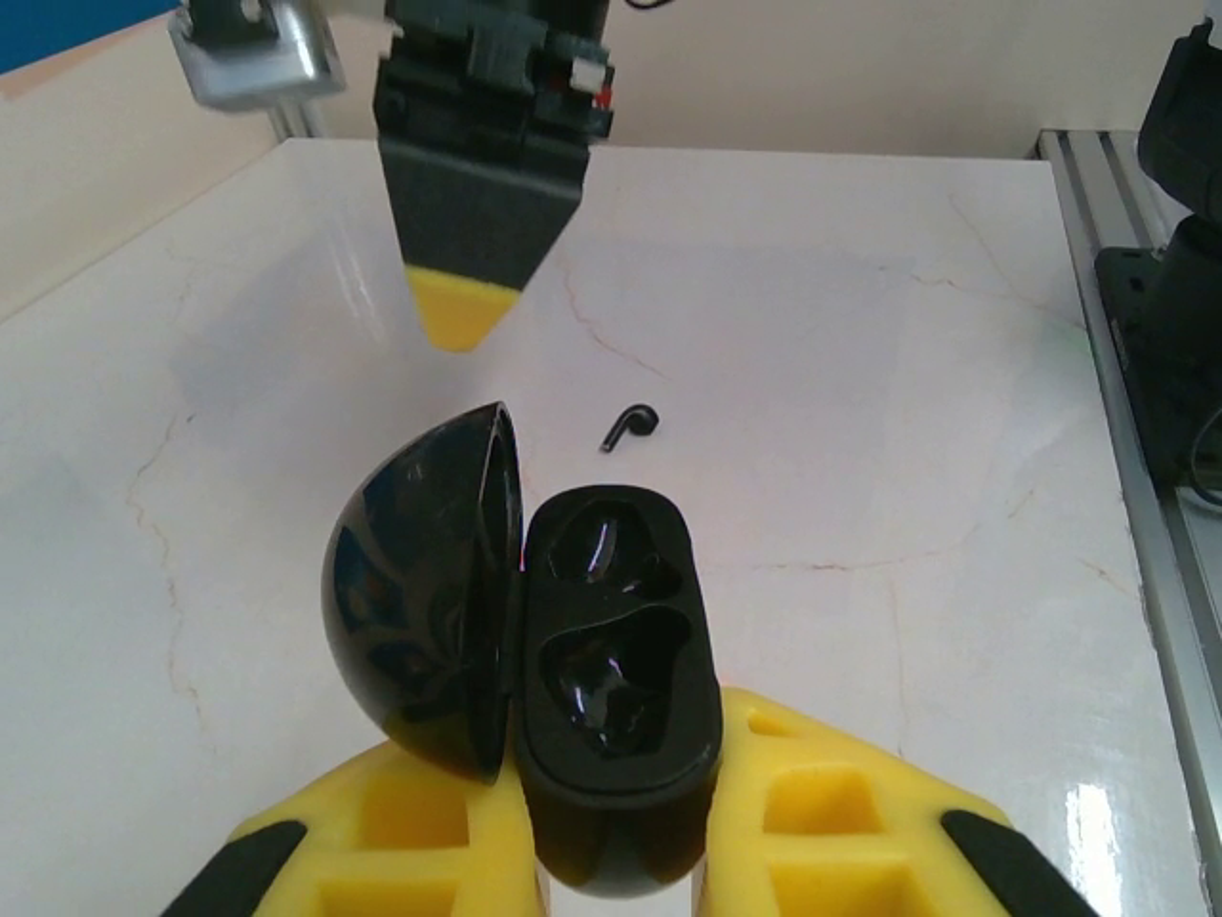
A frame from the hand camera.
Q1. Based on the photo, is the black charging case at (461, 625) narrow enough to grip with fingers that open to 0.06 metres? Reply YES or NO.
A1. YES

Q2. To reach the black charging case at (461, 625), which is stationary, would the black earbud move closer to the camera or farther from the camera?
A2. closer

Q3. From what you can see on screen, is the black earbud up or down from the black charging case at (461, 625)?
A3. up

